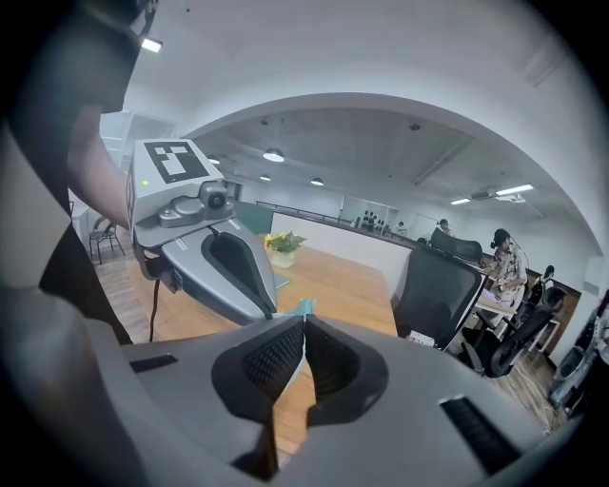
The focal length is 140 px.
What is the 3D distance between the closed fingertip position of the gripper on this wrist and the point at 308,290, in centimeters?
45.9

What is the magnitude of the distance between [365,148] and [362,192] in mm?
1825

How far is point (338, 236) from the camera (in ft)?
3.34

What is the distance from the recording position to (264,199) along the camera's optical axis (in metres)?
5.95

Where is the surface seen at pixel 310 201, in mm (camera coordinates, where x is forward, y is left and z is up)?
(5800, -227, 1791)

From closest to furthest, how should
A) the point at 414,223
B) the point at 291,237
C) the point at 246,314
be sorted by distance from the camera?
the point at 246,314 → the point at 291,237 → the point at 414,223

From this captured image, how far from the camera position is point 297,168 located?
17.477 ft

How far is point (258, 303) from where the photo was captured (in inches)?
4.18

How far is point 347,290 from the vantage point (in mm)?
600

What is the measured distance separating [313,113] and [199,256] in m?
3.76

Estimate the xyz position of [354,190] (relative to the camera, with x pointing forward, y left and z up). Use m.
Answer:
(5.120, -1.872, 2.044)

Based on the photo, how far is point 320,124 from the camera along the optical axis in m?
2.85

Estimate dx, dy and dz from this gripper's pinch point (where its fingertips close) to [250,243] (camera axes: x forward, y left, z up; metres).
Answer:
(0.042, 0.051, 0.053)

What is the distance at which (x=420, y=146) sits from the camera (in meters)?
2.55

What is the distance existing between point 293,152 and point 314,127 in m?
1.56

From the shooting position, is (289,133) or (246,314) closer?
(246,314)

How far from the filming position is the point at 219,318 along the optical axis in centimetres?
31.7

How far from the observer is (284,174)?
5478 mm

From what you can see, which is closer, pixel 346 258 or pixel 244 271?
pixel 244 271

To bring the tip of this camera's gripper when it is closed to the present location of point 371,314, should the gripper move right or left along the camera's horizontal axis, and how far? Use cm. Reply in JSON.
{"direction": "right", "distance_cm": 24.6}

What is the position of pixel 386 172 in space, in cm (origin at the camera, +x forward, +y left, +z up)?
(451.4, -297.5, 262.1)

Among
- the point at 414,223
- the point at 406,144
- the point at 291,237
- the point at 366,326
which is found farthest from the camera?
the point at 414,223

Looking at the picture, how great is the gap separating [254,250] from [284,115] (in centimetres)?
392.9

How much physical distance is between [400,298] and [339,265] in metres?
0.53

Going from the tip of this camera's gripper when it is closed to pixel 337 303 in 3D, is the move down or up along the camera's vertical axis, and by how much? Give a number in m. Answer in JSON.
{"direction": "down", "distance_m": 0.164}

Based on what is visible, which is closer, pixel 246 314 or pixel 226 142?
pixel 246 314

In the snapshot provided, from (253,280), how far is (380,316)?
51.6cm
